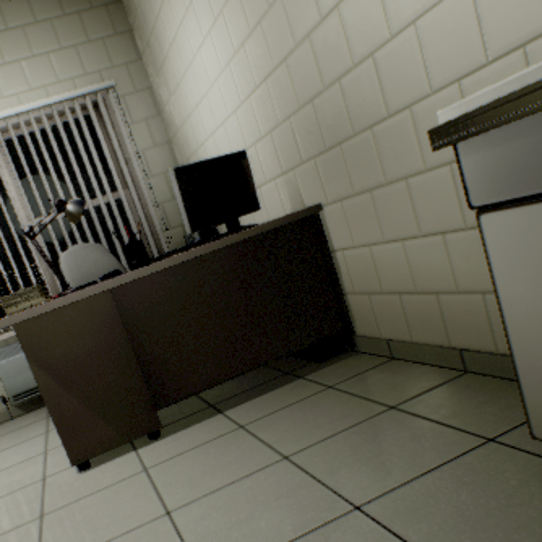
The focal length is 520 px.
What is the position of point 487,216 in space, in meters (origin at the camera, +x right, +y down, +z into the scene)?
(0.51, -0.12, 1.38)

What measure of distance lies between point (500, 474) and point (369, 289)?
4.56ft

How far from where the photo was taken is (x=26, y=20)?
4471 millimetres

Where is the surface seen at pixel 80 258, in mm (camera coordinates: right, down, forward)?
(-1484, -88, 3897)

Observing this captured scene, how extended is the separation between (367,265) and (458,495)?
1.45 m

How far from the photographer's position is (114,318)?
2532mm

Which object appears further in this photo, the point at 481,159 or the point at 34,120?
the point at 34,120

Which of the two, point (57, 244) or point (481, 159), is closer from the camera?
point (481, 159)

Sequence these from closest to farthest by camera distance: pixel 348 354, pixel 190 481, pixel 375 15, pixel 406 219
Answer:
pixel 190 481, pixel 375 15, pixel 406 219, pixel 348 354

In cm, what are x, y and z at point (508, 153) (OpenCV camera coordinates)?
(50, -24, 127)

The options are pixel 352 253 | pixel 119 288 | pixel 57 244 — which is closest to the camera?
pixel 119 288

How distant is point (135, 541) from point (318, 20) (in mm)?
2277

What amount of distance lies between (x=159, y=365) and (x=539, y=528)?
1.85 m

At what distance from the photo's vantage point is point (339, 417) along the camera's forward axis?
222 cm

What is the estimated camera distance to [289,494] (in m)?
1.70

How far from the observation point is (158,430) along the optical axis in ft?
8.60

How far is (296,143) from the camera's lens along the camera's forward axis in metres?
2.99

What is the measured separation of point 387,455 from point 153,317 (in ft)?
4.54

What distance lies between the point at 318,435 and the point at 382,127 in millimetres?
1299

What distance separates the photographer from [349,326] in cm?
306

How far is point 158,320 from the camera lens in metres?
2.66

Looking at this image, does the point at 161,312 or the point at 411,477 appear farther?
the point at 161,312

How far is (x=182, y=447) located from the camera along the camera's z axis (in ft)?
7.84
